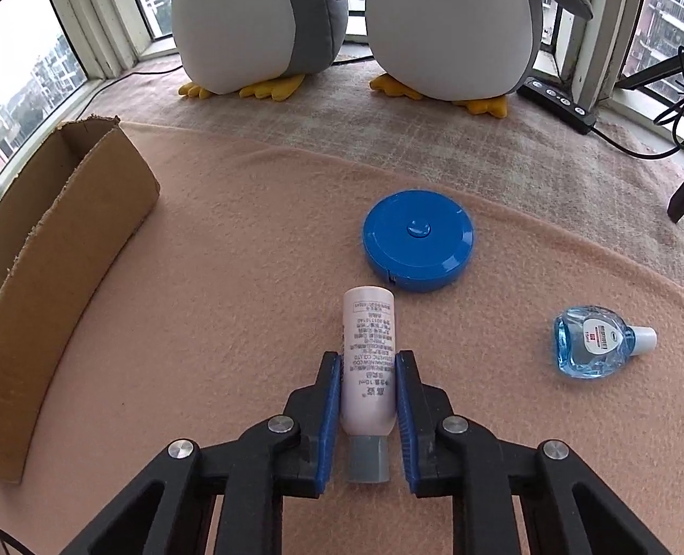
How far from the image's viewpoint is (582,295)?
0.412ft

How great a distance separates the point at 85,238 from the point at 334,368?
0.535 ft

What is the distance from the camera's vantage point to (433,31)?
15.7cm

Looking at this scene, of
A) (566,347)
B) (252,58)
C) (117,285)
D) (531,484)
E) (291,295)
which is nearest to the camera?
(531,484)

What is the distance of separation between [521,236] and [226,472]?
0.512 feet

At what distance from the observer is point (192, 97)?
28.1 cm

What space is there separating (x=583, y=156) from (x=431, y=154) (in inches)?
4.33

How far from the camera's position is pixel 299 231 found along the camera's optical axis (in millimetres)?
167

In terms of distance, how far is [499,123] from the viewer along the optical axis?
19.2cm

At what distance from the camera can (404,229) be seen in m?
0.142

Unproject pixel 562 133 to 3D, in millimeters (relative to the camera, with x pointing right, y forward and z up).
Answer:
(155, 181, 104)

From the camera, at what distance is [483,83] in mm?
175

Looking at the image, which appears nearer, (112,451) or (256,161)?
(112,451)

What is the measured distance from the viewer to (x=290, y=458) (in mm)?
71

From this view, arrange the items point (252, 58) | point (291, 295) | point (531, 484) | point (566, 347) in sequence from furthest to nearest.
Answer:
point (252, 58)
point (291, 295)
point (566, 347)
point (531, 484)

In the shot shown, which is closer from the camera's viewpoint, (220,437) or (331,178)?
(220,437)

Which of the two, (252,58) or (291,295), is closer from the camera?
(291,295)

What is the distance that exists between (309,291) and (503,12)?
19.4cm

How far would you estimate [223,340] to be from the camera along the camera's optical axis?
14.4 centimetres

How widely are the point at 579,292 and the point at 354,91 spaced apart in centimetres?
21.5

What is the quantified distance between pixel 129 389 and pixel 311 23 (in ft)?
0.891

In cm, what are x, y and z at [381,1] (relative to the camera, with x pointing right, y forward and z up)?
(2.2, 16.0, 18.2)

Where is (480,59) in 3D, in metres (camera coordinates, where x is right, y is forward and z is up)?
(0.084, 0.160, 0.137)
